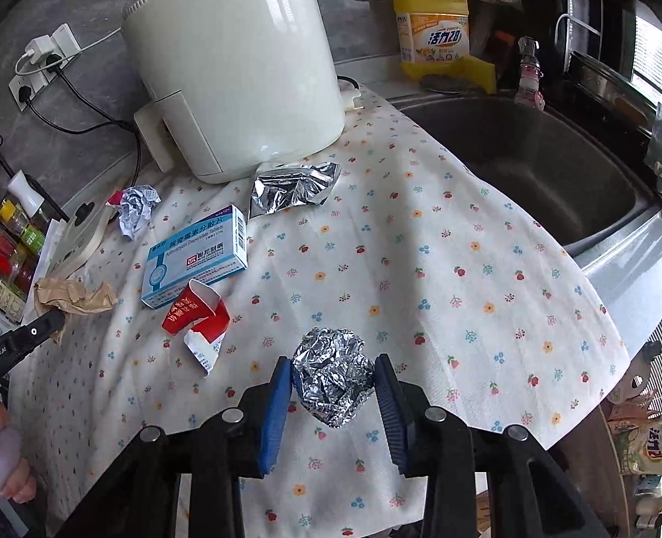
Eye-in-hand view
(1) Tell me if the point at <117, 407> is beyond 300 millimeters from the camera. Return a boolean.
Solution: false
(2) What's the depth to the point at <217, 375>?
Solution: 178 millimeters
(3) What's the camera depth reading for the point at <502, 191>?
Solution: 441 millimeters
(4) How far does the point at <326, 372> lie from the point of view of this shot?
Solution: 121 millimeters
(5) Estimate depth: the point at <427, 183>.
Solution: 222 millimeters
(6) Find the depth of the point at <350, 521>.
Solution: 109 millimeters
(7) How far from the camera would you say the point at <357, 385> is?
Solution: 115 millimeters
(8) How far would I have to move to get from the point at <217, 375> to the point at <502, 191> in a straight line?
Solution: 523 millimeters
